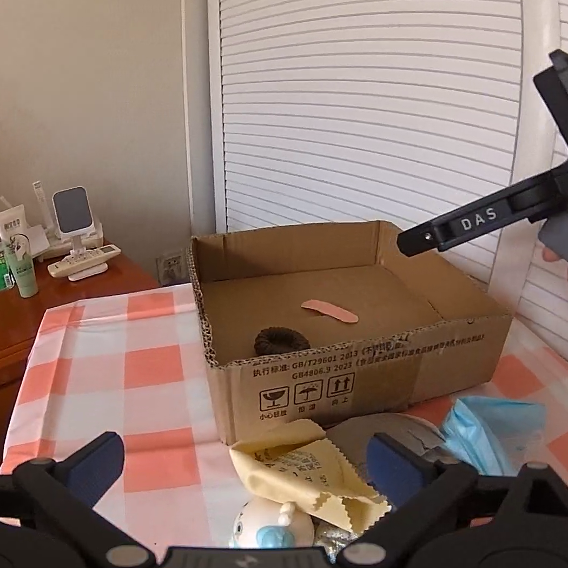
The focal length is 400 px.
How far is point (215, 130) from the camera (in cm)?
93.0
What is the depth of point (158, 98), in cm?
84.1
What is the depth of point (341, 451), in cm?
25.2
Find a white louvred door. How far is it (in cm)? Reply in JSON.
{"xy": [359, 114], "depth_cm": 58.9}
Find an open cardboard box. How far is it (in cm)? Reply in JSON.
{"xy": [359, 374], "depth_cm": 27.7}
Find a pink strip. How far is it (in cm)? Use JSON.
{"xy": [329, 310], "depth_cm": 40.9}
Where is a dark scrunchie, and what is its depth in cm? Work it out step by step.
Location: (281, 341)
Edges: (254, 343), (305, 336)
Size in the image = sqrt((305 - 254)^2 + (343 - 336)^2) = 51 px
True size ≈ 4.5 cm
Distance from the camera = focal length * true size / size in the image = 400 * 4.5 / 51 = 35.3 cm
